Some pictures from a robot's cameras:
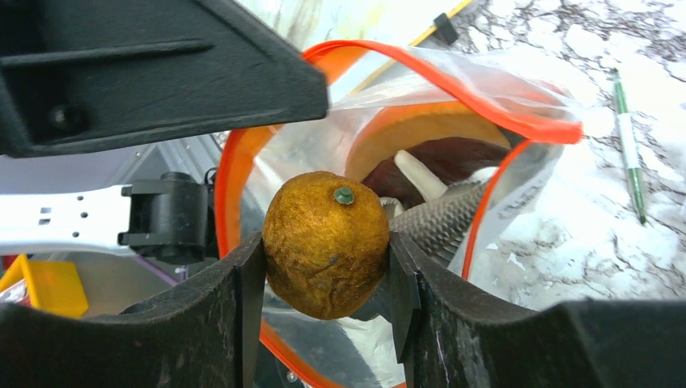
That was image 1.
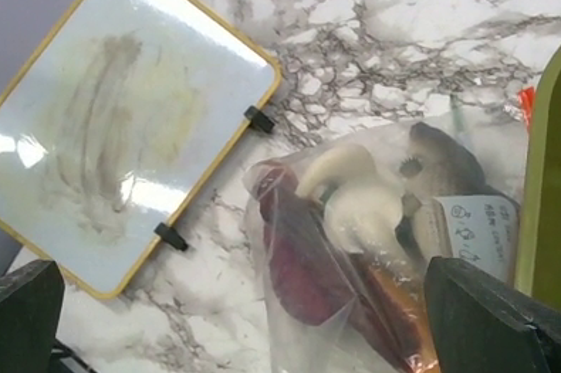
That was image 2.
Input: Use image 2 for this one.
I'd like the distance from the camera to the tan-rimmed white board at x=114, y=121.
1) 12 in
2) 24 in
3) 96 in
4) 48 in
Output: 2
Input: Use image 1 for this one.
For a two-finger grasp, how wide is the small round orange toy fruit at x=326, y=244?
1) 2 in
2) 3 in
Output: 1
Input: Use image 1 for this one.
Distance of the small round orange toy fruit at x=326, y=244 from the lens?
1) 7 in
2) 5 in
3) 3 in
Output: 2
